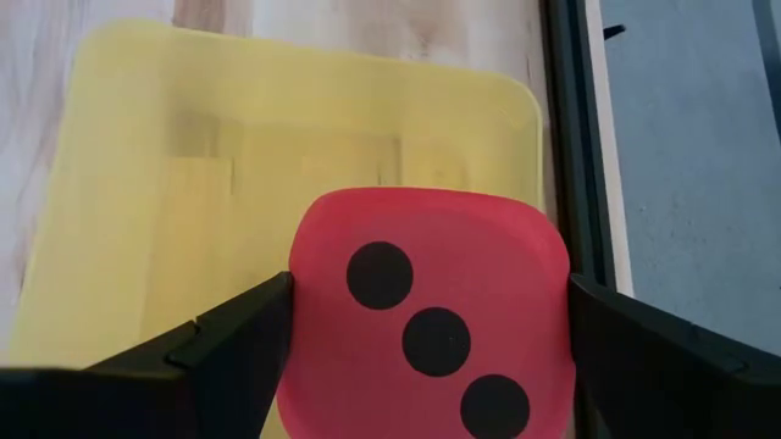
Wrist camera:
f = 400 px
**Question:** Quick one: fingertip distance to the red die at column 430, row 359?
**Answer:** 1.9 cm

